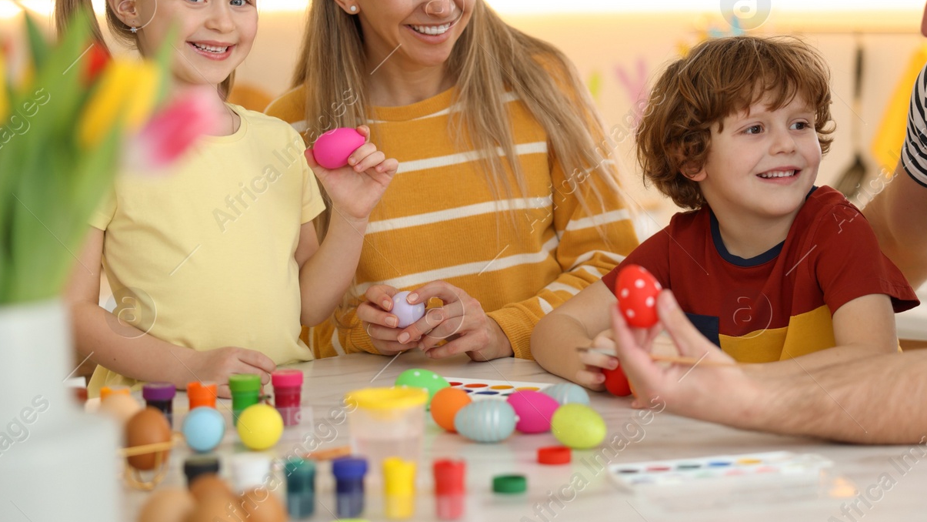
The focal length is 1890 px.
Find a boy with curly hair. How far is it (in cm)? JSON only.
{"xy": [743, 218], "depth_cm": 199.1}
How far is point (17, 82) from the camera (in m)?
1.235
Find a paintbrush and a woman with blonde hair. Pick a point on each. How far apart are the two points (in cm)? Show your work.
Paintbrush: at (663, 358), depth ≈ 158.3 cm
Woman with blonde hair: at (448, 130), depth ≈ 228.0 cm
Gap in the image plane ≈ 30.8 cm
Depth gap = 228.0 − 158.3 = 69.7 cm
Straight-line distance = √(gap in the image plane² + depth gap²) = √(30.8² + 69.7²) = 76.2 cm
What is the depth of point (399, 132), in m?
2.276
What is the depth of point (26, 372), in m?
1.249
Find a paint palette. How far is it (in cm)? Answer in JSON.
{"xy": [723, 470], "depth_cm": 152.7}
